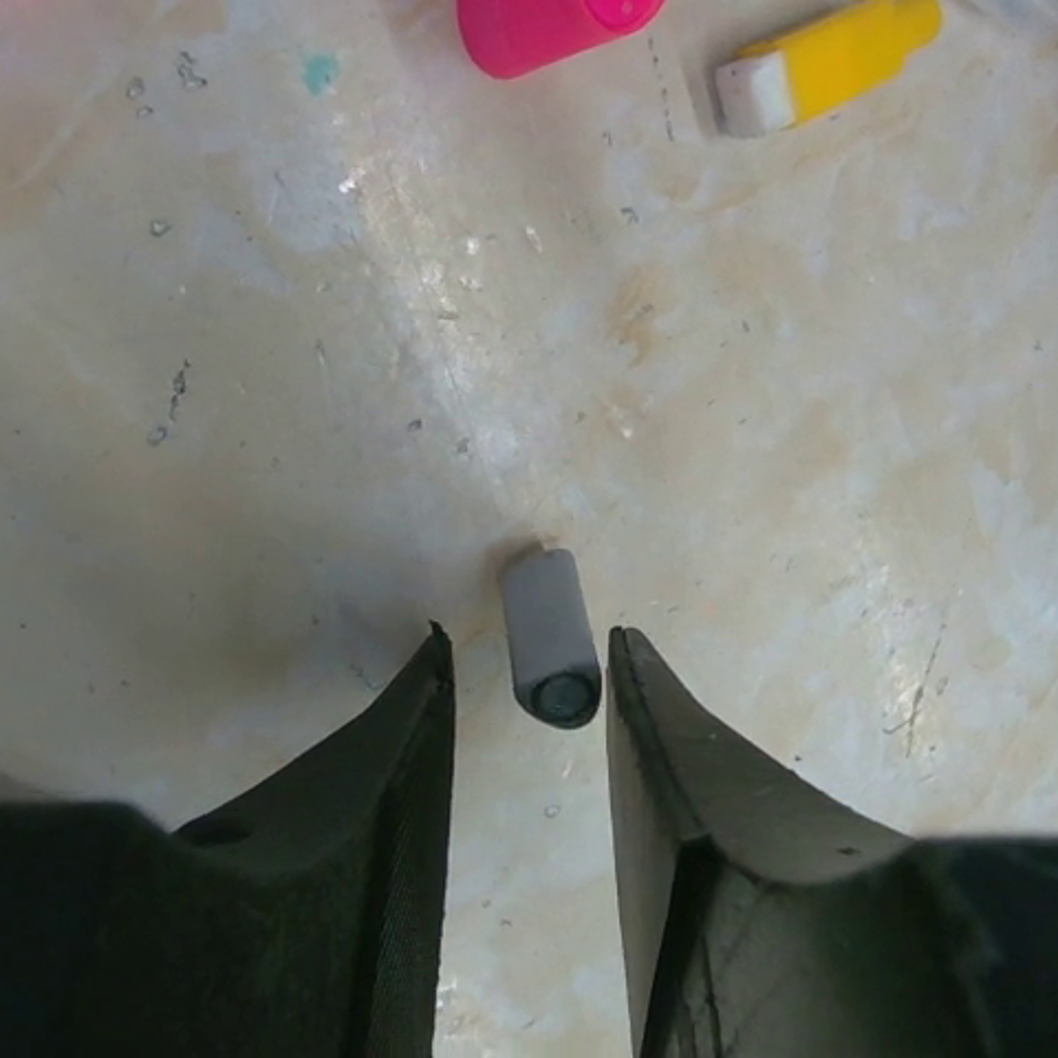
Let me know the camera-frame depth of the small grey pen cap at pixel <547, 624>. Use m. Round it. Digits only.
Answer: 0.14
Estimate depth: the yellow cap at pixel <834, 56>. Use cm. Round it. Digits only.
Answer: 15
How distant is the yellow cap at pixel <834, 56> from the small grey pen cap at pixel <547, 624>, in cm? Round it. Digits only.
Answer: 10
